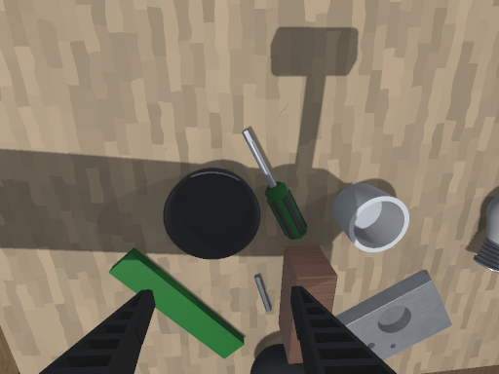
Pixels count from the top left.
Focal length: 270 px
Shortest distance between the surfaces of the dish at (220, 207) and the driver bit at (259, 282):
0.051 m
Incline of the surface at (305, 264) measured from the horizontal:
90 degrees
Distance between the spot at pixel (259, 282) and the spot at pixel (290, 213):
0.086 m
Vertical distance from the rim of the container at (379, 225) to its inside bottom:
0.031 m
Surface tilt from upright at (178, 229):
12 degrees
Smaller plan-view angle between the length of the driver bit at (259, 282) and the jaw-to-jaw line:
74 degrees
